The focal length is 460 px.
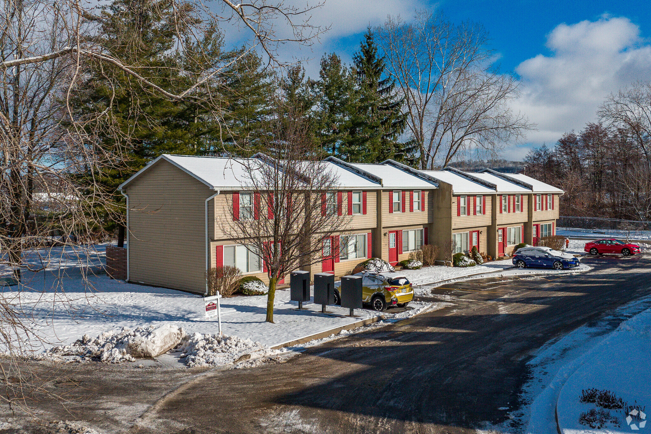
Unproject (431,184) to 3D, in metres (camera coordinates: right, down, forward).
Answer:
(8.16, -2.48, 35.41)

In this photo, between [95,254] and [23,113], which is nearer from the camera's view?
[95,254]

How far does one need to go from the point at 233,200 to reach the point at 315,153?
5.15 metres

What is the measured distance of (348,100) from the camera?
4703 centimetres

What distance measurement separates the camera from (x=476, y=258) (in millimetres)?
36406

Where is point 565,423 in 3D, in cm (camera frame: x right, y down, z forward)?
(436, 375, 836)

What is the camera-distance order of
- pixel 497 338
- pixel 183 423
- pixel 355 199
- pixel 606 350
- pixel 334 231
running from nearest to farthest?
pixel 183 423, pixel 606 350, pixel 497 338, pixel 334 231, pixel 355 199

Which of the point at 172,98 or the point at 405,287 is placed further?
the point at 405,287

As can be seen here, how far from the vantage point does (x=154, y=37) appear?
11883 mm

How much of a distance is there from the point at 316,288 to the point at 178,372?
7.81 m

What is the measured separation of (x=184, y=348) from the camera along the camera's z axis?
13984mm

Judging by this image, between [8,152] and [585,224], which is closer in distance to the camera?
[8,152]

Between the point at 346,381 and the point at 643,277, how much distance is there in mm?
26410

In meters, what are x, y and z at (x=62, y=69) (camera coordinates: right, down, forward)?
(-5.67, -3.19, 9.93)

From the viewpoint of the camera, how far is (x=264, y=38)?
726cm

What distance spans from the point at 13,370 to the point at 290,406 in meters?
6.54

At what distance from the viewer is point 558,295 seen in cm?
2341

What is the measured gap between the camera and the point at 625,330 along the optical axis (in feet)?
47.5

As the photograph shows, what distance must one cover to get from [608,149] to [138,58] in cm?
8373

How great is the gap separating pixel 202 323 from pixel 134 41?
11994mm

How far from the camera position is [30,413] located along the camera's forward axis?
5523mm

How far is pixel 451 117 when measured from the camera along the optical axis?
167 ft

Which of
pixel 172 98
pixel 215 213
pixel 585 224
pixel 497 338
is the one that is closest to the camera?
pixel 172 98
